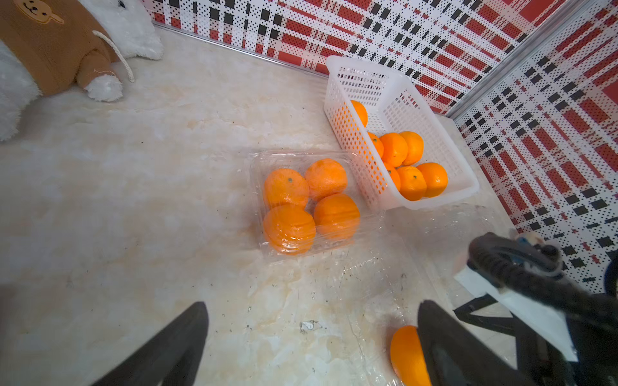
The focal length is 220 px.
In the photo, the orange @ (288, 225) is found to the left of the gripper.
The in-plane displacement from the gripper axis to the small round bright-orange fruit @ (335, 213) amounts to 3.7 centimetres to the right and 9.3 centimetres down.
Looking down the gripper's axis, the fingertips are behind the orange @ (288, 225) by 16.2 centimetres.
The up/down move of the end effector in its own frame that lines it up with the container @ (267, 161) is 4.7 centimetres down.
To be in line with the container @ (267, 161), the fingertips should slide 8.1 centimetres to the left.
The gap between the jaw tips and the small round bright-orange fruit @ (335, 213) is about 24.4 centimetres.
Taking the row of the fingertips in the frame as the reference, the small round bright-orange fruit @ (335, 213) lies above it.
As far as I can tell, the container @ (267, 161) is 39.6 centimetres from the camera.
